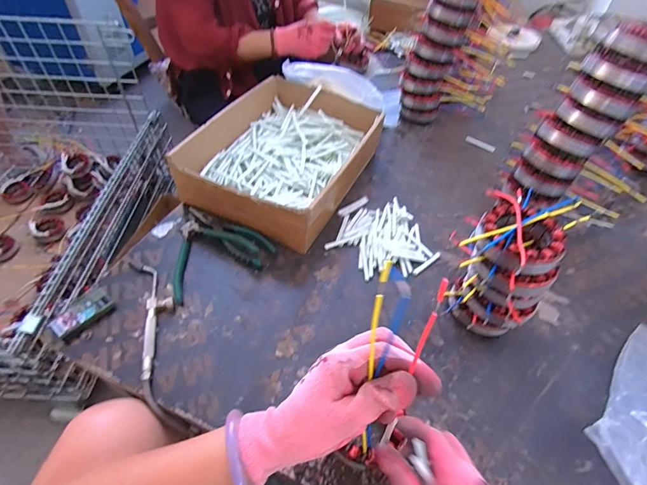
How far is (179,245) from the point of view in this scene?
0.536 meters

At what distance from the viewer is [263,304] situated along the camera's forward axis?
0.492 meters

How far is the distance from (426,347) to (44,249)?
3.752 ft

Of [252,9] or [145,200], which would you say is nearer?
[252,9]

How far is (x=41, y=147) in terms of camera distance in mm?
1325

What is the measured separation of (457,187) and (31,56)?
3.955 feet

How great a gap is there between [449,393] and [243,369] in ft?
0.798

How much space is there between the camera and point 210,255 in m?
0.528

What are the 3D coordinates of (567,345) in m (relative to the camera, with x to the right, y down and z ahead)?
(0.321, 0.135, 0.478)

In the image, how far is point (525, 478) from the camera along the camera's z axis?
0.373m

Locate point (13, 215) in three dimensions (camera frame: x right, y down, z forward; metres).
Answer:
(-0.997, -0.087, 1.170)

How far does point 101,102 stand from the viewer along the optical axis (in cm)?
113.6

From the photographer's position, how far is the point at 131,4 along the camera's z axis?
103.9cm

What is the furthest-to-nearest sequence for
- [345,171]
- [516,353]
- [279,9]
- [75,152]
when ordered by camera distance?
[75,152]
[279,9]
[345,171]
[516,353]

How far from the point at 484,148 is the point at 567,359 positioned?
45.1 cm

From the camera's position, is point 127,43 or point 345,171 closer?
point 345,171

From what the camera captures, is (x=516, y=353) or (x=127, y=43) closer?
(x=516, y=353)

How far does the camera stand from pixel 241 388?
0.414 m

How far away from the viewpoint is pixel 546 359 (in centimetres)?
46.0

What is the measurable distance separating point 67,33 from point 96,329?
0.980m

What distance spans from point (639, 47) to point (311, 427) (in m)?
0.563

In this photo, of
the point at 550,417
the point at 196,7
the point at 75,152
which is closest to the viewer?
the point at 550,417

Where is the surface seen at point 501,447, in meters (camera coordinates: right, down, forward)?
(0.192, 0.221, 0.392)
